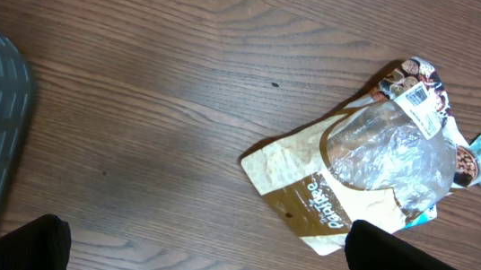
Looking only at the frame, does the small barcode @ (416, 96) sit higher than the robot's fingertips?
Yes.

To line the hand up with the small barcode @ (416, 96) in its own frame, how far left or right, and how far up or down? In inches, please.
8.2 inches right, 0.9 inches down.

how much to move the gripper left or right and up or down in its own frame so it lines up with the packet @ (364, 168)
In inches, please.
6.1 inches right, 3.3 inches down.

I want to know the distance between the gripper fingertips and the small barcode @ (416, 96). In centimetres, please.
29.0 centimetres.

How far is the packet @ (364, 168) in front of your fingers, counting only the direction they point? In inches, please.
6.5 inches.

